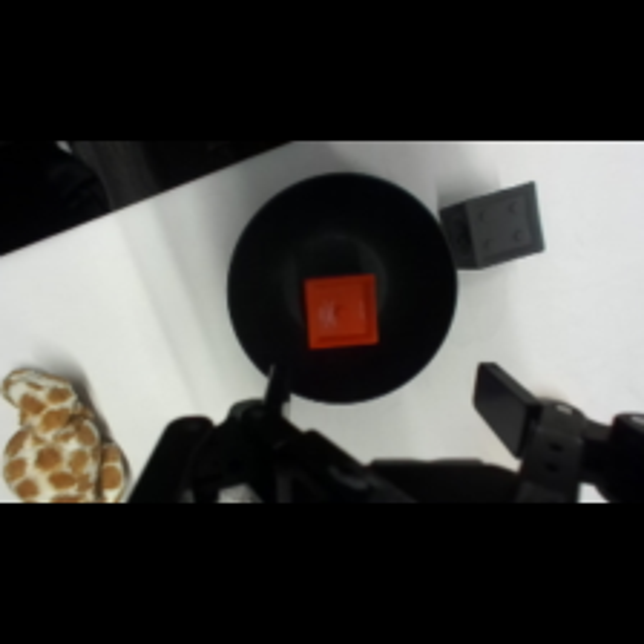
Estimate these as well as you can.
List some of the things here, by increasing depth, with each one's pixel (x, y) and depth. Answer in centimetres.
- dark gray cube: [495, 228]; 27.7 cm
- giraffe print plush toy: [58, 452]; 29.1 cm
- black bowl: [320, 225]; 31.7 cm

